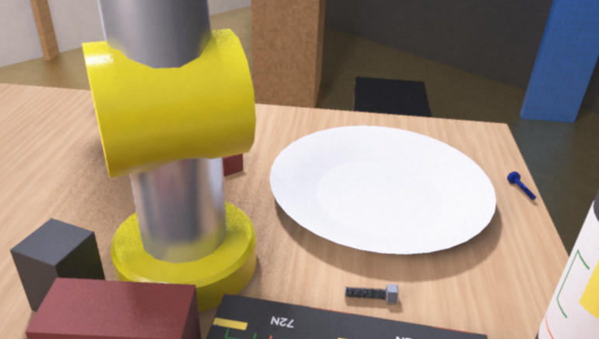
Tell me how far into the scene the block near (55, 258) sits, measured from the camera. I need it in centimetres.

37.6 cm.

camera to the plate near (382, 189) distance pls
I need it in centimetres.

56.9 cm.

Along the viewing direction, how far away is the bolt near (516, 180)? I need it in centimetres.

58.4 cm.

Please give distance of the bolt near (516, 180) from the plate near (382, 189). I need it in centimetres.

15.3 cm.

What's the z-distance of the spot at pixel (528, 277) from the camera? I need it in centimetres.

46.9 cm.

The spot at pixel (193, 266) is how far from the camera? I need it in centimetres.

41.6 cm.

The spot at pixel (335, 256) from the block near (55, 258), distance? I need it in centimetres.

23.5 cm.

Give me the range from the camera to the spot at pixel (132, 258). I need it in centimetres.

42.2 cm.

